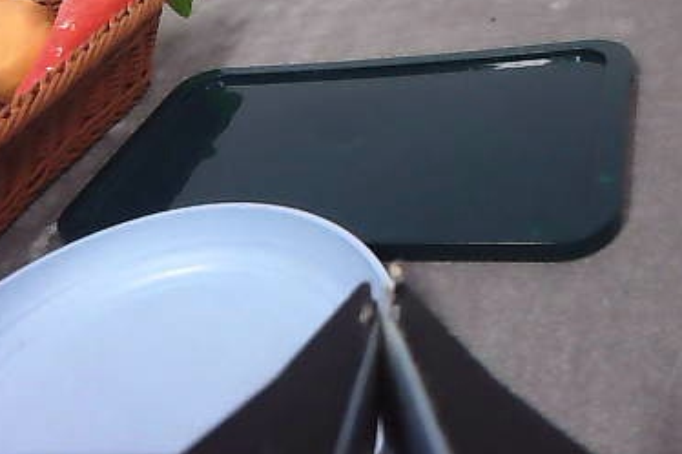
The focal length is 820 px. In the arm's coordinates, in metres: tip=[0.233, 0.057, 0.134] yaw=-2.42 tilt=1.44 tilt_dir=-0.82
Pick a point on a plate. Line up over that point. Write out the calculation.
Plate: at (134, 338)
Spot straight below the gripper: below the picture
Error right in the picture ~ -0.116 m
Error up in the picture ~ 0.146 m
Picture right, in the arm's axes = (cos(yaw), sin(yaw)) = (cos(-2.42), sin(-2.42)) = (-0.751, -0.661)
Picture up, in the arm's axes = (-sin(yaw), cos(yaw)) = (0.661, -0.751)
Move = error right * picture right + error up * picture up = -0.116 * (-0.751, -0.661) + 0.146 * (0.661, -0.751) = (0.184, -0.033) m
Target = tip + move = (0.233, 0.057) + (0.184, -0.033) = (0.417, 0.024) m
Length of the move = sqrt(0.184**2 + (-0.033)**2) = 0.187 m
Lined up to begin with (within 0.02 m)? 0.187 >= 0.02, so no
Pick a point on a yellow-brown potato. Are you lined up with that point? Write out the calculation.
Yellow-brown potato: at (4, 33)
Spot straight below the gripper: below the picture
Error right in the picture ~ -0.234 m
Error up in the picture ~ 0.362 m
Picture right, in the arm's axes = (cos(yaw), sin(yaw)) = (cos(-2.42), sin(-2.42)) = (-0.751, -0.661)
Picture up, in the arm's axes = (-sin(yaw), cos(yaw)) = (0.661, -0.751)
Move = error right * picture right + error up * picture up = -0.234 * (-0.751, -0.661) + 0.362 * (0.661, -0.751) = (0.415, -0.117) m
Target = tip + move = (0.233, 0.057) + (0.415, -0.117) = (0.648, -0.060) m
Length of the move = sqrt(0.415**2 + (-0.117)**2) = 0.431 m
Lined up (within 0.02 m)? 0.431 >= 0.02, so no
